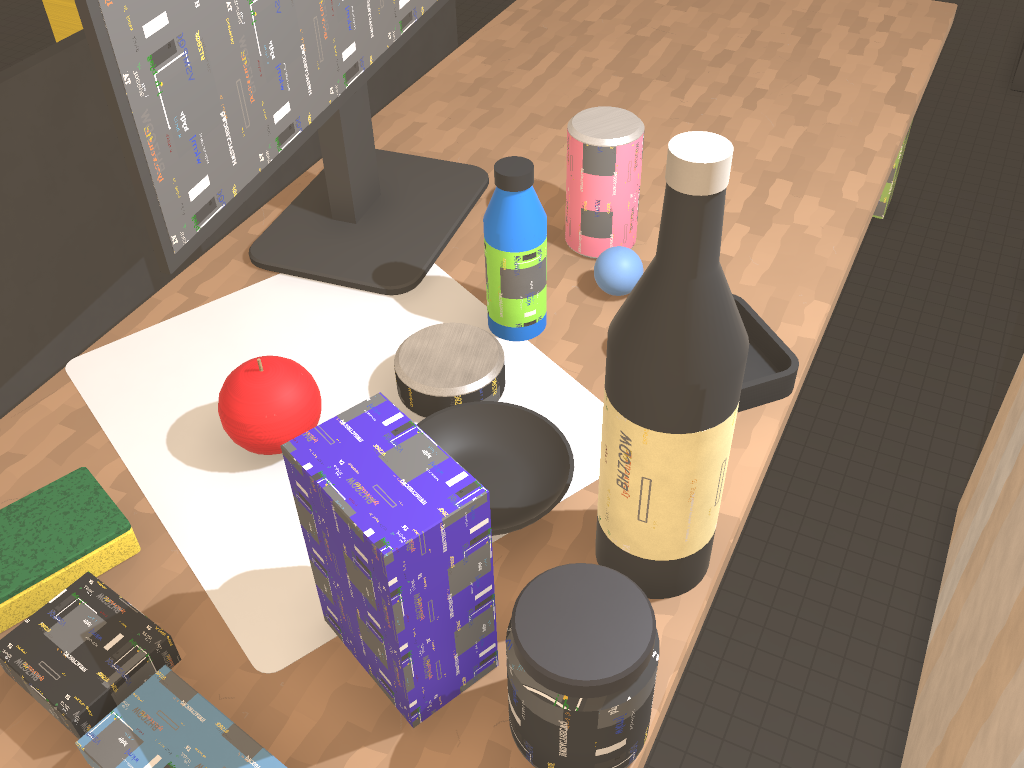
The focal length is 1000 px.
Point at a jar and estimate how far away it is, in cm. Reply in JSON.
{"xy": [581, 668], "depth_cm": 48.7}
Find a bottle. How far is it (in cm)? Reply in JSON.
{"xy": [515, 253], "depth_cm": 76.9}
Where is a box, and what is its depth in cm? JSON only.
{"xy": [85, 653], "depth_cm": 58.4}
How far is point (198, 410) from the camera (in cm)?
77.5
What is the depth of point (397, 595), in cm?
49.1
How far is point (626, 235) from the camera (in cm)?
89.9
